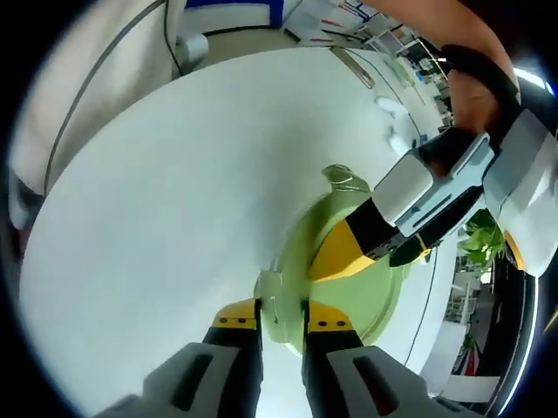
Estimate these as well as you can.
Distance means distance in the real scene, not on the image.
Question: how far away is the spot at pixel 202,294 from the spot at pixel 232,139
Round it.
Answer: 6 inches

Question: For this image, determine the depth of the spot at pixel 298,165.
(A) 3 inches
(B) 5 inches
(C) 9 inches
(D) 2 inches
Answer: C

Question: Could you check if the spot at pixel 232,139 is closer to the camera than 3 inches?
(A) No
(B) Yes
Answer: A

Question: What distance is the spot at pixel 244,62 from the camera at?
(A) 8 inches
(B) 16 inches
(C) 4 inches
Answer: A

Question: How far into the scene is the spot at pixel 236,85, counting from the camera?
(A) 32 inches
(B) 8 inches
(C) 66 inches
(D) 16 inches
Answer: B

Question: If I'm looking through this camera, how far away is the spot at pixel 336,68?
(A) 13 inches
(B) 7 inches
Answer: A

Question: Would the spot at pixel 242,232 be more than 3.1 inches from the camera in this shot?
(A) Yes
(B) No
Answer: A

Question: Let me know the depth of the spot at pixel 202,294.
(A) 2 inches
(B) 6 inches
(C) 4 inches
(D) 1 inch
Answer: B

